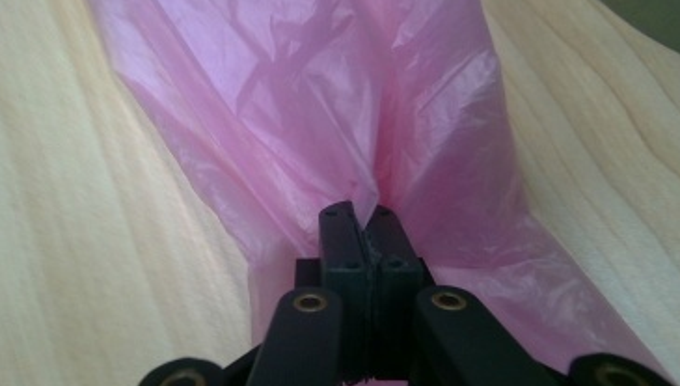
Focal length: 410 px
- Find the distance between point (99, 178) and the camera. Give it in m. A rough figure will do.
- 0.12 metres
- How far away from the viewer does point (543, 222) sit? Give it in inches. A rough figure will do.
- 4 inches
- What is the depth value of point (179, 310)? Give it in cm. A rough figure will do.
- 11 centimetres
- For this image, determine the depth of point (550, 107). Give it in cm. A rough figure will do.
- 12 centimetres
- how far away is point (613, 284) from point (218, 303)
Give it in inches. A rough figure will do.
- 4 inches
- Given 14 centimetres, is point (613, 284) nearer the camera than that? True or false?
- True
